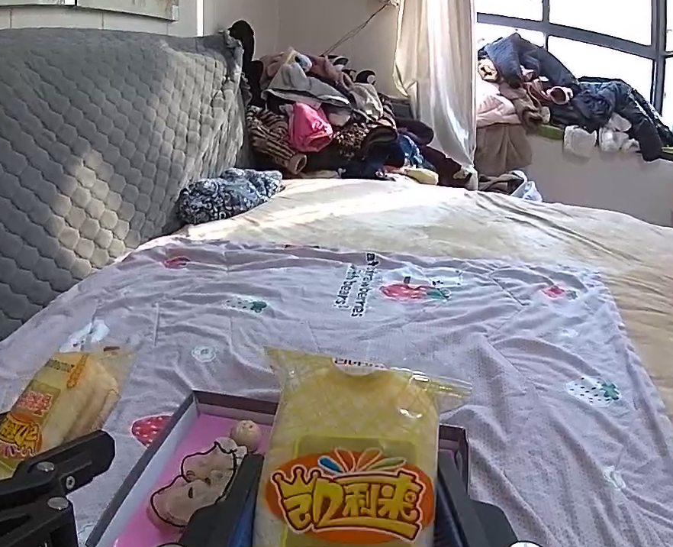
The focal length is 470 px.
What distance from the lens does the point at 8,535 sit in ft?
0.299

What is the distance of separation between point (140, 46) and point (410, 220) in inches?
38.38

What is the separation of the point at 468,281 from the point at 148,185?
85.9 cm

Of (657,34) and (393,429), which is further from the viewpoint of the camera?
(657,34)

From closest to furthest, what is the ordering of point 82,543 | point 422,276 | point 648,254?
point 82,543, point 422,276, point 648,254

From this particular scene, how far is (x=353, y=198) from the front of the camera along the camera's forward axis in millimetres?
1442

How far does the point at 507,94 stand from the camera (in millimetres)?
2477

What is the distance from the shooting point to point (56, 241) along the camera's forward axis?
869 millimetres

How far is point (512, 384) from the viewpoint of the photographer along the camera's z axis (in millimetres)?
528

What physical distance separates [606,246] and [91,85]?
54.09 inches

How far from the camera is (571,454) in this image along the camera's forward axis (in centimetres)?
42.4

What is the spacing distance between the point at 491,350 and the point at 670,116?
10.209 feet

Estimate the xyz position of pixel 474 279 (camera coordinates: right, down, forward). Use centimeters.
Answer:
(25.3, 0.8, 83.5)

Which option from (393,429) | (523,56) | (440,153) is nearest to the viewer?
(393,429)

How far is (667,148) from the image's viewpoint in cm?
229.5

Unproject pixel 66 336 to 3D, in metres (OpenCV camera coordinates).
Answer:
(-0.431, 0.085, 0.652)

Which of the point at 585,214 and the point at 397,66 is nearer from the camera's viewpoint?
the point at 585,214

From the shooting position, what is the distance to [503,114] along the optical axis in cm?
241.2

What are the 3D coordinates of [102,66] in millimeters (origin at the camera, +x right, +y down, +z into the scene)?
(-599, -558, 1026)

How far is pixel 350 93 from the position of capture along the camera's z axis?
1.988 metres

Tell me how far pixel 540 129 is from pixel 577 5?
4.110 feet

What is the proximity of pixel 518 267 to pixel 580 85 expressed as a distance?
2322mm

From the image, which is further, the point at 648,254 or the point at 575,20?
the point at 575,20
